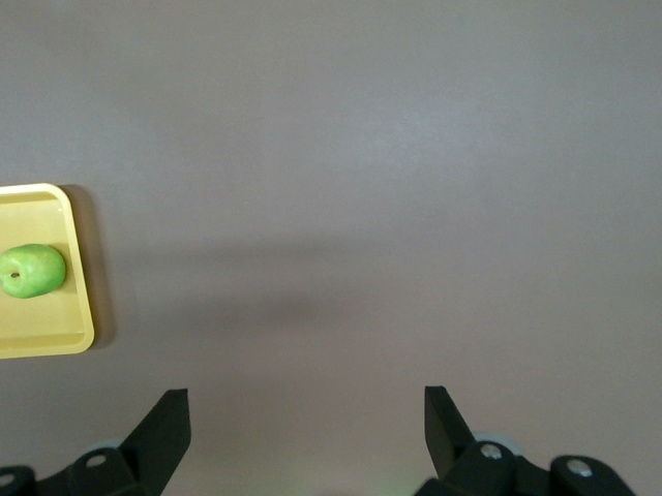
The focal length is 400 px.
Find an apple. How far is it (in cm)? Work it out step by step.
Location: (33, 269)
Endpoints: (33, 244), (33, 296)
Size in pixels = 296 - 244 = 52 px
Real size ≈ 7.4 cm
Distance from the camera = focal length * real size / size in pixels = 400 * 7.4 / 52 = 56.9 cm
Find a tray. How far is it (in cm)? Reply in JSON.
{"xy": [49, 324], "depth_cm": 64.4}
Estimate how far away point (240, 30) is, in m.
0.551
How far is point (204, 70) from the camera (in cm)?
56.3
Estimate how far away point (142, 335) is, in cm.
63.9
